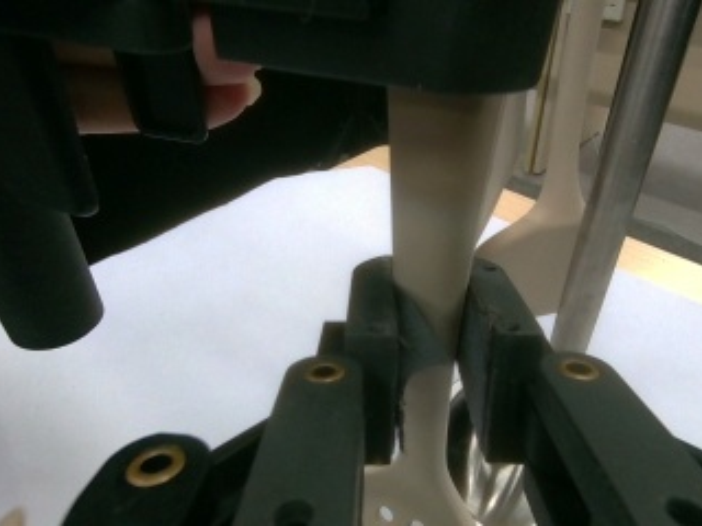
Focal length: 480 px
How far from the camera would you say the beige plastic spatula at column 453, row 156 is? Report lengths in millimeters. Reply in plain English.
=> Measured from the camera, the beige plastic spatula at column 453, row 156 is 94 mm away.
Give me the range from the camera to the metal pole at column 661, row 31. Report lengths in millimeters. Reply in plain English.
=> From the viewpoint of this photo, the metal pole at column 661, row 31 is 147 mm away.
